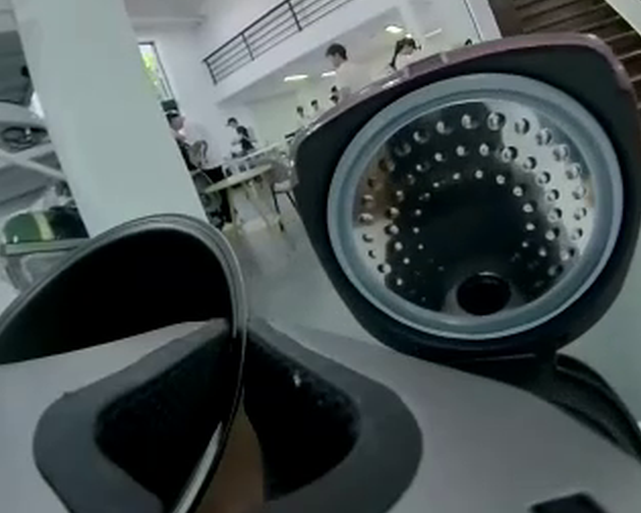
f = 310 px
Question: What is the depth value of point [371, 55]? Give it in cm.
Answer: 484.1

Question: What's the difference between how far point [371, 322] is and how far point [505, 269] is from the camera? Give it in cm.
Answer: 6.1

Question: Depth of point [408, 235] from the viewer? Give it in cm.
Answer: 26.3

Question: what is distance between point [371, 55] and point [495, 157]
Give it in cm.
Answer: 584.2

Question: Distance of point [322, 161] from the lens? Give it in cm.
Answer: 22.8

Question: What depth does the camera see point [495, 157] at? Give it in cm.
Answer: 20.4

